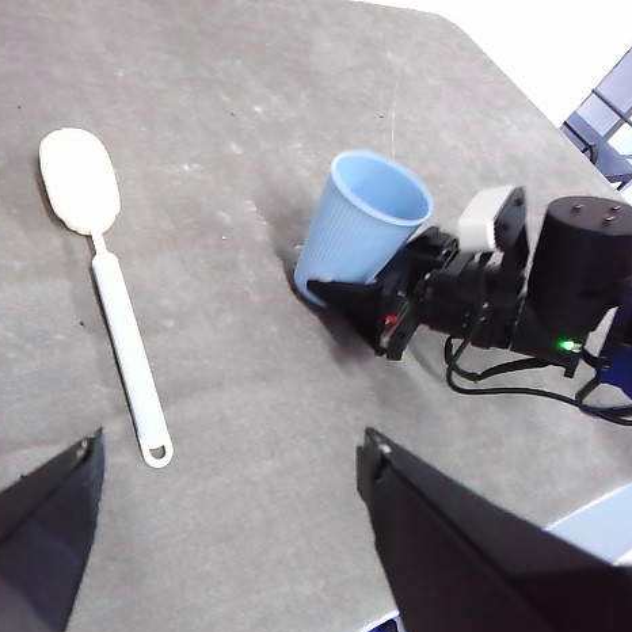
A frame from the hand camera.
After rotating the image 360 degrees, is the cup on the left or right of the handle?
Right.

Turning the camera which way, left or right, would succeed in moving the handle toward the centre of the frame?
Left.

